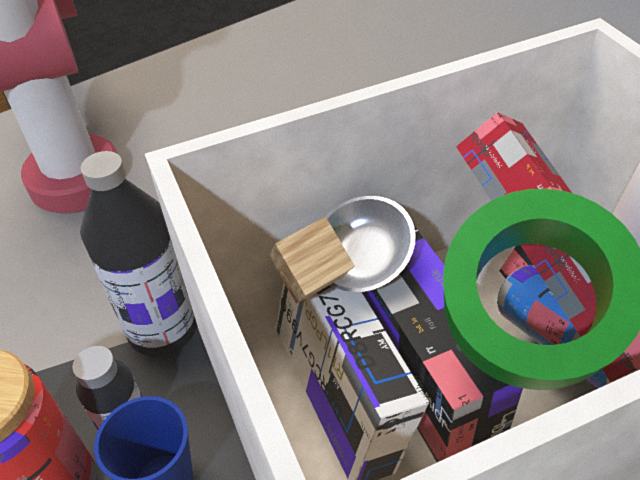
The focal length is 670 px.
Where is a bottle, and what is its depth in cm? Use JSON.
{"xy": [135, 259], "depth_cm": 53.0}
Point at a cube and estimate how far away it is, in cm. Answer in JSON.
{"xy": [310, 259], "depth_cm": 48.7}
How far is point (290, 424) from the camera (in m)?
0.571
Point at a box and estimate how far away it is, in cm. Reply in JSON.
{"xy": [352, 379], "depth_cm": 48.9}
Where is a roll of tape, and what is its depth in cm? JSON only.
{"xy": [570, 236], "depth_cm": 41.3}
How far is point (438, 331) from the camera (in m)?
0.504
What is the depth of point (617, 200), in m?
0.615
